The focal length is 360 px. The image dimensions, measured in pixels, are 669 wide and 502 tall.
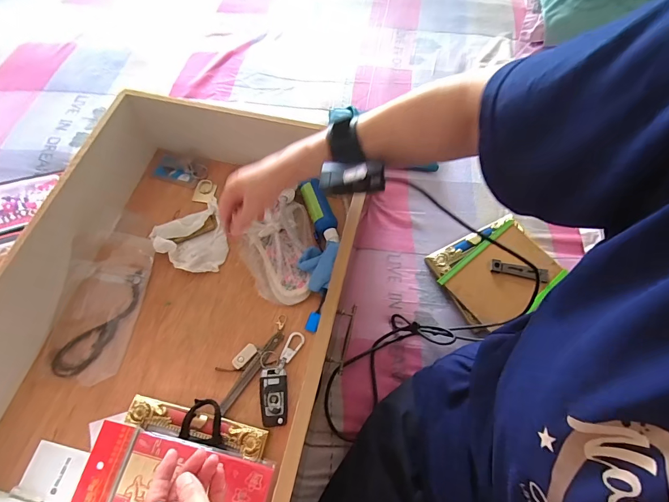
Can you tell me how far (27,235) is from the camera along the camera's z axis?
0.482m

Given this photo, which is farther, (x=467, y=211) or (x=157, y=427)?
(x=467, y=211)

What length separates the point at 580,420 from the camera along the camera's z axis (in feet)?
0.628

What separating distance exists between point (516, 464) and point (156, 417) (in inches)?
16.31

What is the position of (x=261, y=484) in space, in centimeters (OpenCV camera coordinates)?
(-8.3, 26.9, 40.9)

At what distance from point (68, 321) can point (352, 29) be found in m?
0.891

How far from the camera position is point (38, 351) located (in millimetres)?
505

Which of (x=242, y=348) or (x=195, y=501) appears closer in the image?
(x=195, y=501)

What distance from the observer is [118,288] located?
533 mm

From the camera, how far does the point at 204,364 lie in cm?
49.7

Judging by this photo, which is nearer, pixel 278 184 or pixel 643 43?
pixel 643 43

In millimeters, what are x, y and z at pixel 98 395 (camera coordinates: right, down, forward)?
(-313, 192, 473)

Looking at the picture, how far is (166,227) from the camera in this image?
56.2cm

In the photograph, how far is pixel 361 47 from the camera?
95.0 cm

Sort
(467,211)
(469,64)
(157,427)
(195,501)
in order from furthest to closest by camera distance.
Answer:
(469,64) > (467,211) > (157,427) > (195,501)

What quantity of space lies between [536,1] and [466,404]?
108.5 cm

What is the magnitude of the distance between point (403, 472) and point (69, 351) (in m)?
0.471

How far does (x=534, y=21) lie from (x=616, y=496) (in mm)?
1093

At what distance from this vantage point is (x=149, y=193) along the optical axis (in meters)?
0.619

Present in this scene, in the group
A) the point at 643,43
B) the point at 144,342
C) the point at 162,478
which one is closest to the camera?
the point at 643,43

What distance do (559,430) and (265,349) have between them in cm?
37.5

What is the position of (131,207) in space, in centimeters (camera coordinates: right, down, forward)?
(-33.6, -7.1, 60.1)

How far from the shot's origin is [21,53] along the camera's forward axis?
77.1cm
